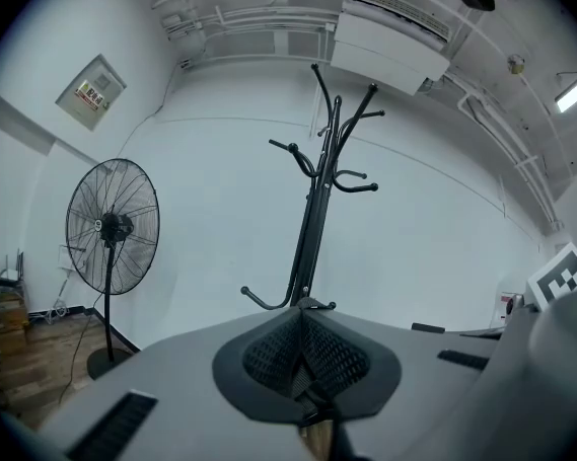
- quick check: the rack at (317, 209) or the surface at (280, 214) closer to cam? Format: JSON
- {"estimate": "rack at (317, 209)"}
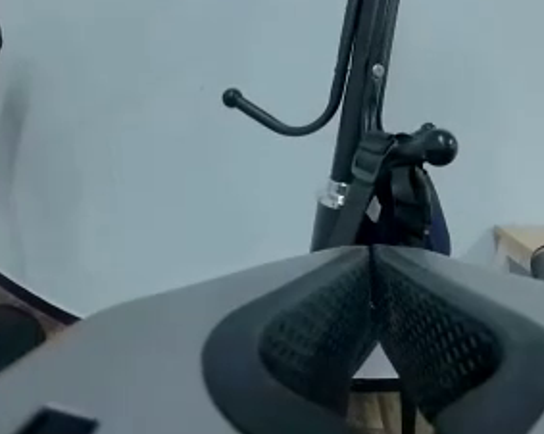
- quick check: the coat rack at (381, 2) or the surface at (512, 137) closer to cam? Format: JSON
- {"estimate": "coat rack at (381, 2)"}
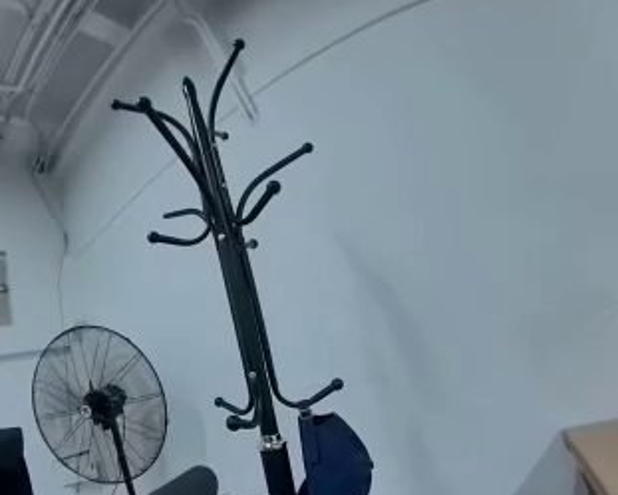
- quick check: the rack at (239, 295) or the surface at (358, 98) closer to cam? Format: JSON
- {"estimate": "rack at (239, 295)"}
